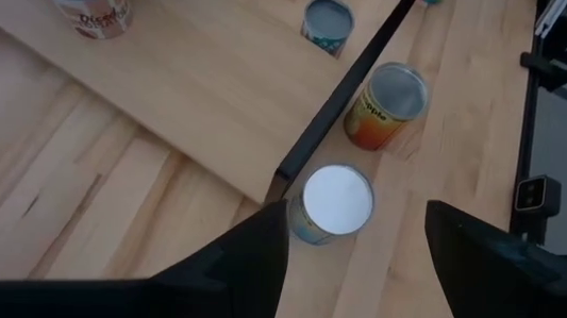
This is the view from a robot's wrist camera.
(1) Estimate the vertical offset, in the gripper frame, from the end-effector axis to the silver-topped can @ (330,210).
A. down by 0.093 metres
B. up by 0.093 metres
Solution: A
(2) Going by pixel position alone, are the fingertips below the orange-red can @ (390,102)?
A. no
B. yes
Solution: B
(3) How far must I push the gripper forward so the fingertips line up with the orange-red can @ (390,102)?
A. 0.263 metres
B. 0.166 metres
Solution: A
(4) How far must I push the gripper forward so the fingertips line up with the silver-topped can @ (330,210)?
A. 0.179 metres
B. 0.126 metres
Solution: A
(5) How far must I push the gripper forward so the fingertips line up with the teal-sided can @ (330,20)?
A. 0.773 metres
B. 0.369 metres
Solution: B
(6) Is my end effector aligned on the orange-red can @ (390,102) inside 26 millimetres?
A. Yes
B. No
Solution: B
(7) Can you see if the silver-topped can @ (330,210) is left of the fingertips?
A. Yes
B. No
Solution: A
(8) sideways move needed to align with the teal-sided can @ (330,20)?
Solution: Left by 0.013 metres.
